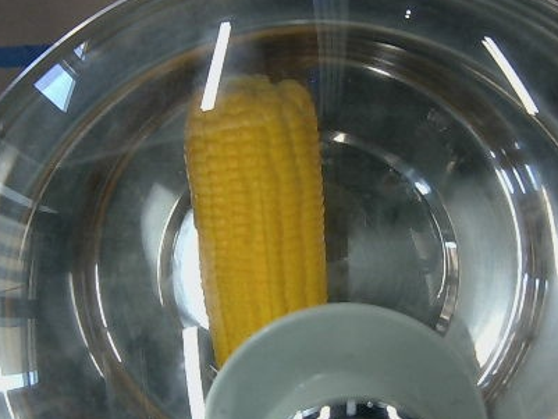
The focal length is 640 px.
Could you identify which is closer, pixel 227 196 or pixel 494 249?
pixel 227 196

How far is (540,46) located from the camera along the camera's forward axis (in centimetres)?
18.6

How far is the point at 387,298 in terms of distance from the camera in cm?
29.7

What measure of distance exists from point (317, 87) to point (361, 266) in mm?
94

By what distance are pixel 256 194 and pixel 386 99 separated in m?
0.069

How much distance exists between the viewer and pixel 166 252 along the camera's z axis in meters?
0.269

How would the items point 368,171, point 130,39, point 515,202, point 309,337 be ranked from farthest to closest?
point 368,171, point 515,202, point 130,39, point 309,337

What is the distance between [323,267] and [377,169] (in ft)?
0.214

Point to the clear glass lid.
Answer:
(59, 252)

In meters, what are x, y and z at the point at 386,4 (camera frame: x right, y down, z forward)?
(0.031, -0.059, 0.188)

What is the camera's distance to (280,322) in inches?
6.02

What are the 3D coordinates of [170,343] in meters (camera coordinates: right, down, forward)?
(-0.046, 0.057, 0.273)

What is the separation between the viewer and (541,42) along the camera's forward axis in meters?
0.185

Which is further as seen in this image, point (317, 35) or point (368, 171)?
point (368, 171)

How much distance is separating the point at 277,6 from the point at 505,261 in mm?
155

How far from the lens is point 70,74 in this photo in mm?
185

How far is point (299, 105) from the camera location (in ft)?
0.754

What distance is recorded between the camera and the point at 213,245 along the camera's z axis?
238mm
